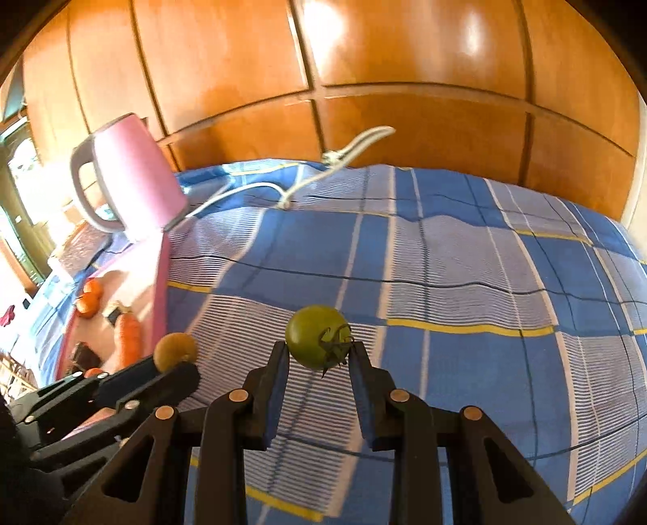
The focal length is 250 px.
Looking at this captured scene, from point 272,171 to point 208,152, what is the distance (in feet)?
0.576

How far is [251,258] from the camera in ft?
0.923

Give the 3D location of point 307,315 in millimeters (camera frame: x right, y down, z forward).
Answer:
(-5, 16, 115)

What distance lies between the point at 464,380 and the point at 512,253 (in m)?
0.170

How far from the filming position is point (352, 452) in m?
0.127

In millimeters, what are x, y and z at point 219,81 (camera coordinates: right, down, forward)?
(-194, -394, 341)

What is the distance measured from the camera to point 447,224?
0.266 metres

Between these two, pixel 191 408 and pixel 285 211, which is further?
pixel 285 211

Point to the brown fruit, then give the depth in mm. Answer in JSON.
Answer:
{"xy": [175, 351], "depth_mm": 121}

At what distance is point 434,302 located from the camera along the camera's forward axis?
0.200 m

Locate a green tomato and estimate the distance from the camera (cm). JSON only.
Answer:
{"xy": [315, 337], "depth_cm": 10.9}

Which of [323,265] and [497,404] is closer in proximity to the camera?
[497,404]

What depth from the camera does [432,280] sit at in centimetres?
21.8

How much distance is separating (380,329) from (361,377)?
0.349 ft

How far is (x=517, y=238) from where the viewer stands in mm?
231

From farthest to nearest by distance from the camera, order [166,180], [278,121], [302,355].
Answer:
[278,121], [166,180], [302,355]

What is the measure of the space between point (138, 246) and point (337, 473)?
1.336 feet

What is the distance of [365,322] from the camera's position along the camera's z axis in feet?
0.660

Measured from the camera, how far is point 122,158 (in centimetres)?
27.2
